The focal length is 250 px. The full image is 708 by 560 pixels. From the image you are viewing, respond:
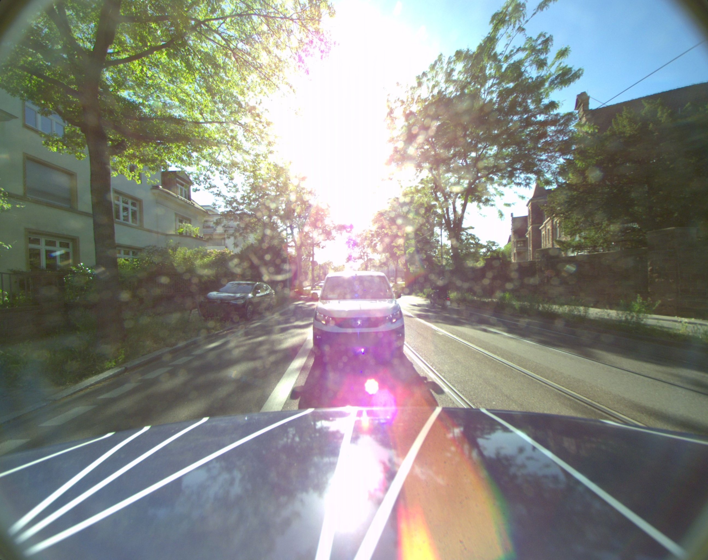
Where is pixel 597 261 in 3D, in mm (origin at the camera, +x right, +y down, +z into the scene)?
(9900, -881, 10180)

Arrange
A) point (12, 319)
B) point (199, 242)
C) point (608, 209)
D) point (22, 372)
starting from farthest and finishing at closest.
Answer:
point (199, 242), point (608, 209), point (12, 319), point (22, 372)

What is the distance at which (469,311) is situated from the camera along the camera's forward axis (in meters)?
12.7

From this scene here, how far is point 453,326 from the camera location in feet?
29.0

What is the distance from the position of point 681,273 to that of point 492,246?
75.7 meters

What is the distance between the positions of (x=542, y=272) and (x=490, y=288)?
15.8 feet

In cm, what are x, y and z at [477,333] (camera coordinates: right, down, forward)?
(372, 153, 760)

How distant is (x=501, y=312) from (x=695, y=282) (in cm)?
530

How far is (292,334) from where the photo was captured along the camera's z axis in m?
7.96

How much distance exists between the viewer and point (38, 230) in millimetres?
10833

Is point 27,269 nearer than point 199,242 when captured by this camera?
Yes

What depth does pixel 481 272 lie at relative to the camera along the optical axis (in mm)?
18878

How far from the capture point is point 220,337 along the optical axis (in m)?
7.95

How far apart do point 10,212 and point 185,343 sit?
35.1 ft

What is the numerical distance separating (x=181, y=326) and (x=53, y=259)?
39.3ft

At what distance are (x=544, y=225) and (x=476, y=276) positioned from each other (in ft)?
134

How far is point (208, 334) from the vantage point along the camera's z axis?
7.48 m

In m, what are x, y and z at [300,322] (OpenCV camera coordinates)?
(-2.27, 1.64, 10.28)

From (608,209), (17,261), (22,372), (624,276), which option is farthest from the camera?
(608,209)

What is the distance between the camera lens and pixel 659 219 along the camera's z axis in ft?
41.2

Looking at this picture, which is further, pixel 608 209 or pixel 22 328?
pixel 608 209

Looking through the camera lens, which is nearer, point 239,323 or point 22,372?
point 22,372

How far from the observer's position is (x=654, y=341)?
5746 millimetres
